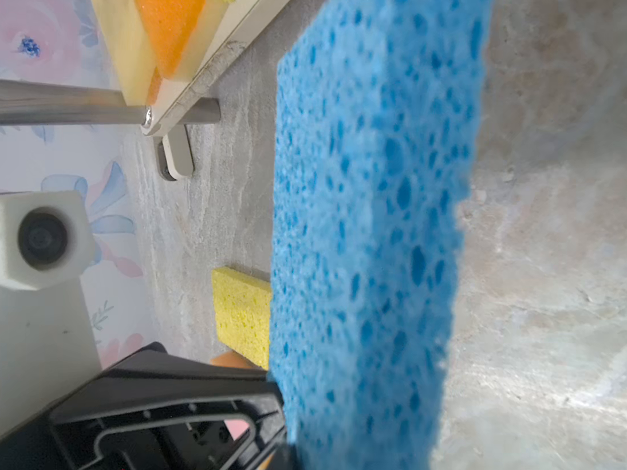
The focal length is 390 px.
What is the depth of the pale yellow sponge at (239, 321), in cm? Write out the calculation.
True size ≈ 8.0 cm
Opposite edges: (238, 352), (242, 273)
Size in the image = √((242 - 238)² + (352 - 273)²) = 79 px
Distance from the camera = focal length × true size / size in the image = 390 × 8.0 / 79 = 39.5 cm
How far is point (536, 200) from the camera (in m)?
0.181
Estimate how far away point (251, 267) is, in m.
0.381
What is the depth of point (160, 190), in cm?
51.5
